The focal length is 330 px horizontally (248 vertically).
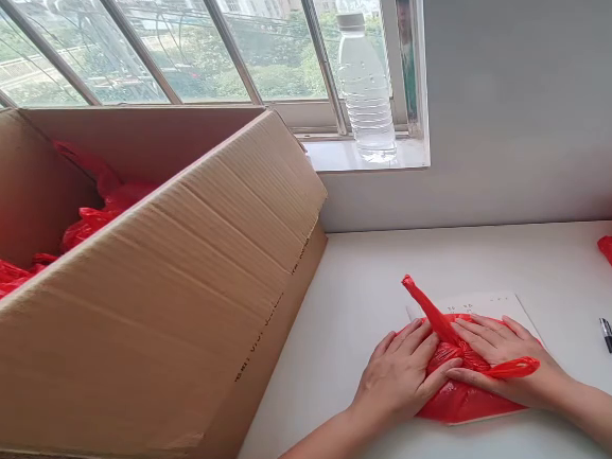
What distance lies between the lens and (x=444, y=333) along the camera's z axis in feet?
1.16

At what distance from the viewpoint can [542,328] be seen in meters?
0.35

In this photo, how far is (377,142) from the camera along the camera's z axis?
0.56m

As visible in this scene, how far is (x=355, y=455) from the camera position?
0.935 ft

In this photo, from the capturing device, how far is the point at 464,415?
28.6 centimetres

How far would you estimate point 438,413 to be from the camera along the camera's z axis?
295mm

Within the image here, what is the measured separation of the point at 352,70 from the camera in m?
0.48

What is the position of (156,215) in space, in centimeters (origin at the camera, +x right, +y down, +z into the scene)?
(-9.4, -0.9, 29.7)

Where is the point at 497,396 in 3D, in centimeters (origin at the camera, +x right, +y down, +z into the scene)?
(18.5, 22.9, 27.9)

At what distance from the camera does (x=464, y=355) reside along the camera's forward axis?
1.070 ft

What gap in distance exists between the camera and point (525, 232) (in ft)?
1.84
